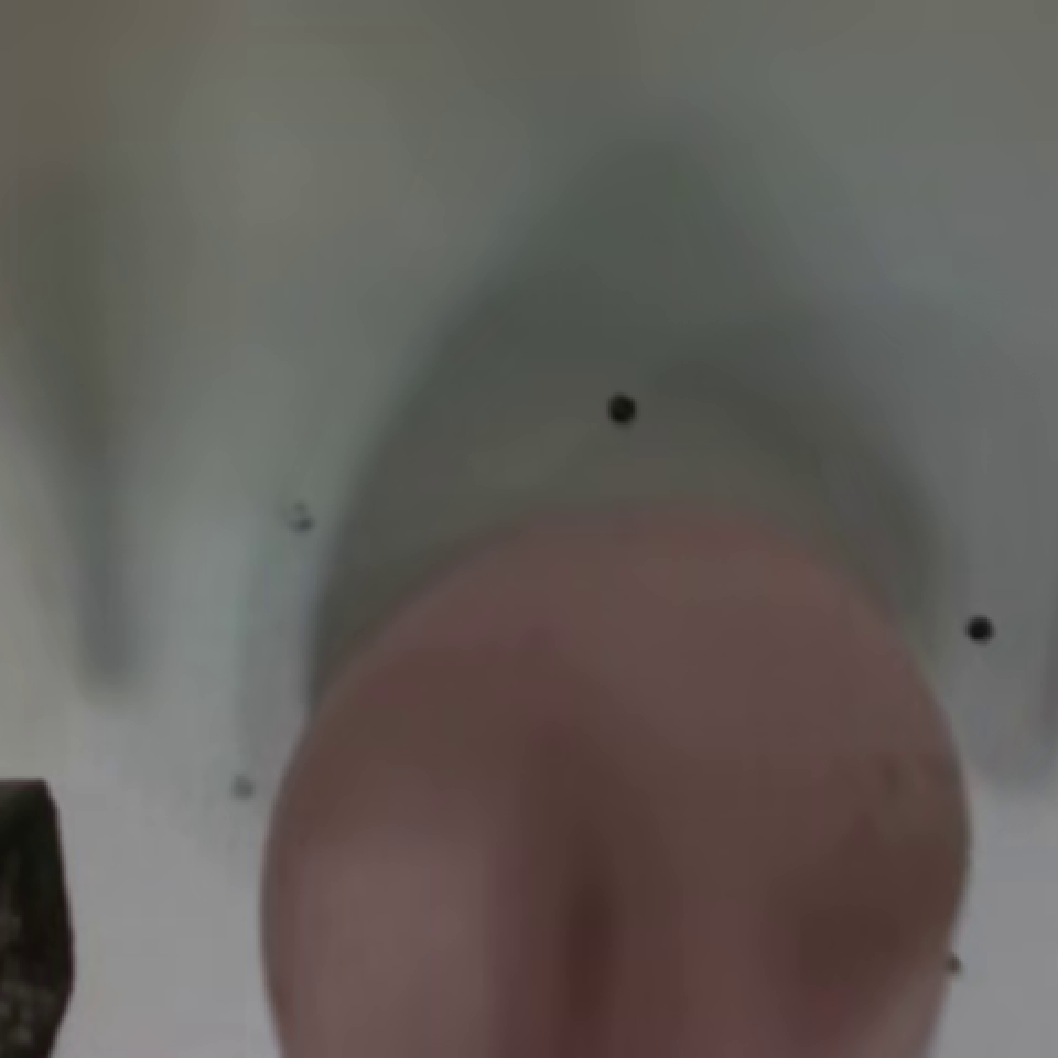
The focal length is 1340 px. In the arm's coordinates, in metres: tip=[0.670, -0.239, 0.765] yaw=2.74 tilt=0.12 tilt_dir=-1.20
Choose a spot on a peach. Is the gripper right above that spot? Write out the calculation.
Peach: pixel (620, 796)
Where the gripper would land: (561, 865)
Gap right in the image ≈ 0.005 m
Gap up in the image ≈ 0.009 m
Image right, in the arm's axes = (cos(yaw), sin(yaw)) = (cos(2.74), sin(2.74)) = (-0.920, 0.391)
Image up, in the arm's axes = (-sin(yaw), cos(yaw)) = (-0.391, -0.920)
Move = gap right × image right + gap up × image up = 0.005 × (-0.920, 0.391) + 0.009 × (-0.391, -0.920) = (-0.008, -0.006) m
Target = tip + move = (0.670, -0.239) + (-0.008, -0.006) = (0.662, -0.245) m
Distance to move = √((-0.008)² + (-0.006)²) = 0.010 m
Lined up (within 0.02 m)? 0.010 < 0.02, so yes
